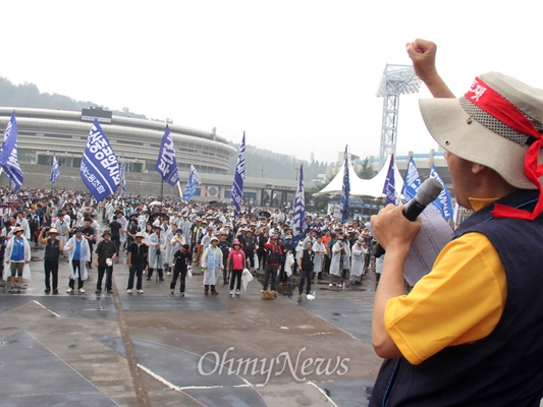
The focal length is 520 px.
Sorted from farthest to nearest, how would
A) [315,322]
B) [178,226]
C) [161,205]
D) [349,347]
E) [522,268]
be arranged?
[161,205] → [178,226] → [315,322] → [349,347] → [522,268]

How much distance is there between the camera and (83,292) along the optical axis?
1235 cm

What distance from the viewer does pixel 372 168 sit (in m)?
64.9

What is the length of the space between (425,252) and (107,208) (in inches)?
1186

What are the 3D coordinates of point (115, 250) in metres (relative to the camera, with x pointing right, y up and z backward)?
(-3.86, -1.17, -12.78)

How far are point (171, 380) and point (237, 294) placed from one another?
6.55 meters

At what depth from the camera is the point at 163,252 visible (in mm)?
15321

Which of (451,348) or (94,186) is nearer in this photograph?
(451,348)

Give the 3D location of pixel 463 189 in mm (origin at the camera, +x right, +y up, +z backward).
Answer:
(501, 36, -1345)

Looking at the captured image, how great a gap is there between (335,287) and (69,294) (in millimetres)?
7918

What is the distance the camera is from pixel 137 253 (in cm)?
1279

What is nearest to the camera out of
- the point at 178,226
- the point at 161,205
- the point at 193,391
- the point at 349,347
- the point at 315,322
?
the point at 193,391

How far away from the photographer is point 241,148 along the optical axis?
18756 mm

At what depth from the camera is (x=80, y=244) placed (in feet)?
41.1

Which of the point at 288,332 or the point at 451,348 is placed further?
the point at 288,332

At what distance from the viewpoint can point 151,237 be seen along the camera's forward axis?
14884mm

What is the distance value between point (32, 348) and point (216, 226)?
35.4 feet

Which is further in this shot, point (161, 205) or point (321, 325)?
point (161, 205)

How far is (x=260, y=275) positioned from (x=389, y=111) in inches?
2343

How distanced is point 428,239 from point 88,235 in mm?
13605

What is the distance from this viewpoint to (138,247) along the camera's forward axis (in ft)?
42.4

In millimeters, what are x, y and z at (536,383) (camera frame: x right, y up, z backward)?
(624, -424, -1212)

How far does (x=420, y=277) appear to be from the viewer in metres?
1.51
